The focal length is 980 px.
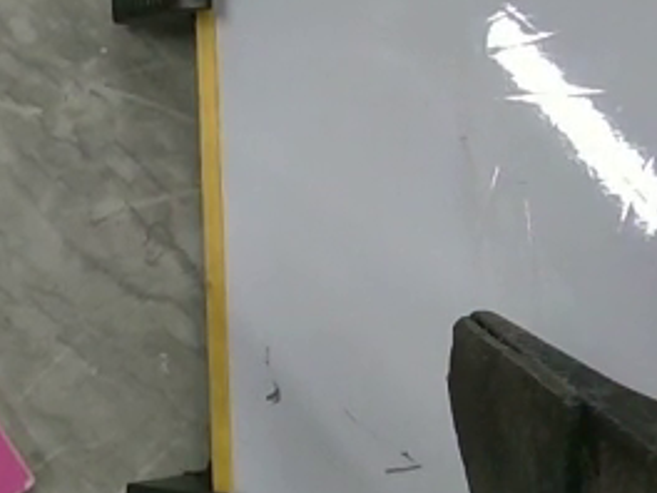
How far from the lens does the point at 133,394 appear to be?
295 mm

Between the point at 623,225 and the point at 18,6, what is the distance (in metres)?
0.186

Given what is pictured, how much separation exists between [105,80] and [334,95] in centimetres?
7.7

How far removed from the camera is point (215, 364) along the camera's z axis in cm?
27.8

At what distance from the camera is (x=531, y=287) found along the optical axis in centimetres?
25.2

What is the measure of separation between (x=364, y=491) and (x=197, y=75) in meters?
0.135

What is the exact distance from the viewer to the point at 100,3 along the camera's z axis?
29.9cm

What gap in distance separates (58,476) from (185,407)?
4.3 cm

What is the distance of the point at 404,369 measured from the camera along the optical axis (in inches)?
10.29

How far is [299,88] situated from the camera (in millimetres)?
271

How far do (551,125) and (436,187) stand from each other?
0.106ft

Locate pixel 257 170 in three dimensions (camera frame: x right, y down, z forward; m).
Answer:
(-0.020, -0.021, 0.275)

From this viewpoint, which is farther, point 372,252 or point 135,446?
point 135,446

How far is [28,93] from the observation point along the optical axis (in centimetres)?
29.1

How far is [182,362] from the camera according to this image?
0.984 ft

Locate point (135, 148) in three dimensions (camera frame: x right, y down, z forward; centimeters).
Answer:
(-6.0, -3.1, 29.9)

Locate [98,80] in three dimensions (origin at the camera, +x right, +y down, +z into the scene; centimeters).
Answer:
(-7.2, -5.2, 29.7)

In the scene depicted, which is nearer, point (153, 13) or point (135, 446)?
point (153, 13)

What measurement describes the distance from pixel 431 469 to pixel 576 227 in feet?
0.234

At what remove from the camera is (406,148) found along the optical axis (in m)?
0.262
